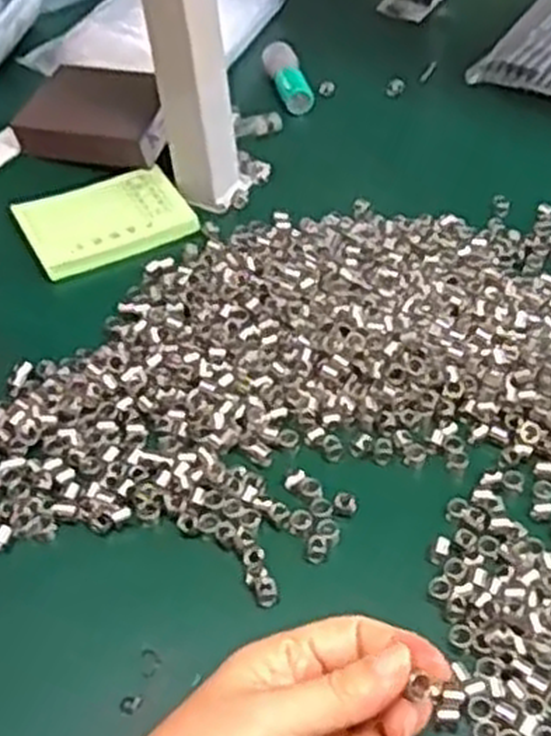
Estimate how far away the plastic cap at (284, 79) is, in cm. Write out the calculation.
Edge pixels: (271, 43), (303, 115)
Real span ≈ 5.8 cm
Apparent span = √((303 - 271)² + (115 - 43)²) = 79 px
Focal length ≈ 940 px
Distance from the camera = focal length × real span / apparent span = 940 × 5.8 / 79 = 69.0 cm
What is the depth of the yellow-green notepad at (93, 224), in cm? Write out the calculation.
Edge pixels: (29, 247), (183, 198)
Real span ≈ 10.0 cm
Apparent span = √((183 - 29)² + (247 - 198)²) = 162 px
Distance from the camera = focal length × real span / apparent span = 940 × 10.0 / 162 = 58.0 cm
